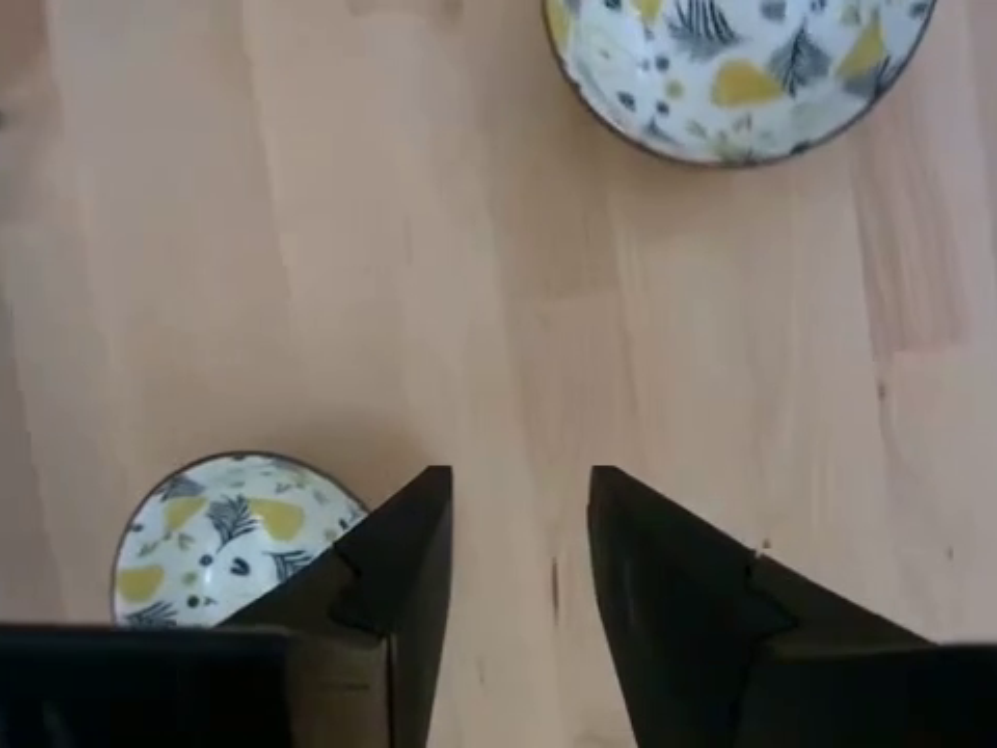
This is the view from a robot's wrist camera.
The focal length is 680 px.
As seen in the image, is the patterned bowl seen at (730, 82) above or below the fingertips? above
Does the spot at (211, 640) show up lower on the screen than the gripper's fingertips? yes
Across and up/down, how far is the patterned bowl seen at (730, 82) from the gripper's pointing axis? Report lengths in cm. 9.7cm to the right / 7.6cm up
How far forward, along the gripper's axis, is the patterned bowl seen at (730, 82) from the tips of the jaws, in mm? roughly 184mm
